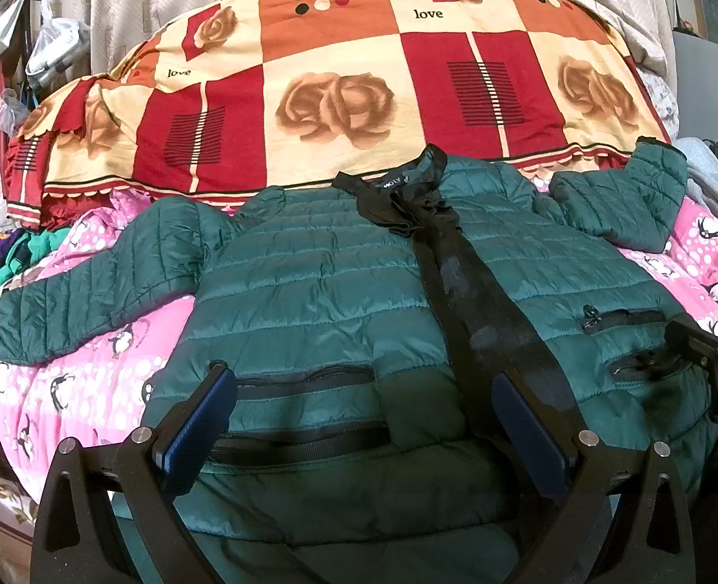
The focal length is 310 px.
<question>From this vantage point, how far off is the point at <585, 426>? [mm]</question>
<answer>around 117 mm</answer>
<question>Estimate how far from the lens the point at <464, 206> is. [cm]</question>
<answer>around 37.5 cm</answer>
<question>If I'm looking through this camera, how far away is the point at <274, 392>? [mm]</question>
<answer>around 168 mm</answer>
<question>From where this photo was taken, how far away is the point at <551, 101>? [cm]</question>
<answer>around 40.6 cm</answer>
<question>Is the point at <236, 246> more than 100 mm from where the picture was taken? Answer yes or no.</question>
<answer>yes</answer>
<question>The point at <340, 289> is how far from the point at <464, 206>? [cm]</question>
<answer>around 23.9 cm</answer>
